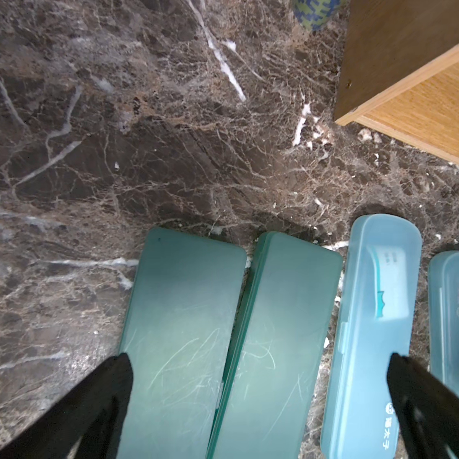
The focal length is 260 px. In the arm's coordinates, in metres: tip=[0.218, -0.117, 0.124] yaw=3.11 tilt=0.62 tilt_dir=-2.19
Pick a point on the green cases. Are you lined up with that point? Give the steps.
Green cases: at (181, 329)
Where the gripper would land if it went straight down: (219, 307)
Gap right in the picture ≈ -0.024 m
Gap up in the picture ≈ -0.012 m
Picture right, in the arm's axes = (cos(yaw), sin(yaw)) = (cos(3.11), sin(3.11)) = (-1.000, 0.032)
Picture up, in the arm's axes = (-sin(yaw), cos(yaw)) = (-0.032, -1.000)
Move = gap right · picture right + gap up · picture up = -0.024 · (-1.000, 0.032) + (-0.012) · (-0.032, -1.000) = (0.024, 0.011) m
Target = tip + move = (0.218, -0.117) + (0.024, 0.011) = (0.242, -0.106) m
Length of the move = √(0.024² + 0.011²) = 0.026 m
Lined up (within 0.02 m)? 0.026 ≥ 0.02, so no
